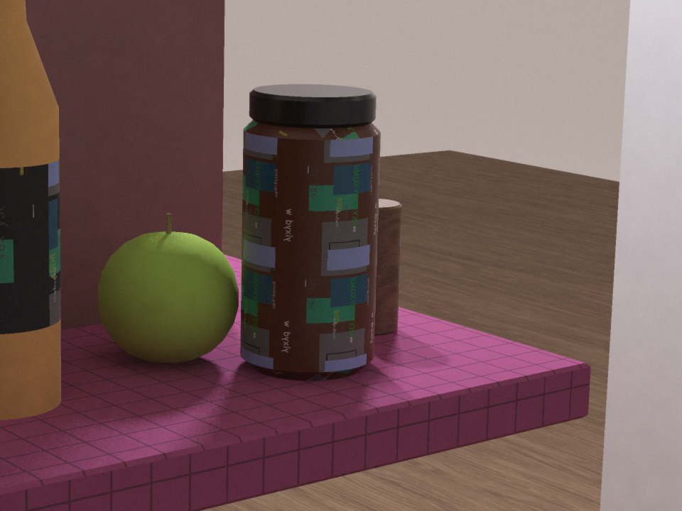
spatial distance the jar at (310, 231) to pixel (237, 276):
0.258 meters
pixel (527, 285) depth estimate:
4.741 meters
depth of the jar at (310, 231):
0.820 meters
depth of pixel (672, 255):
2.269 meters
pixel (163, 230) / pixel (672, 255) distance:
1.414 meters
farther one between pixel (529, 269) and pixel (237, 276):
pixel (529, 269)
excess range of pixel (76, 83) relative to pixel (30, 397):
0.139 meters
camera-to-pixel (163, 230) distance:
0.964 meters
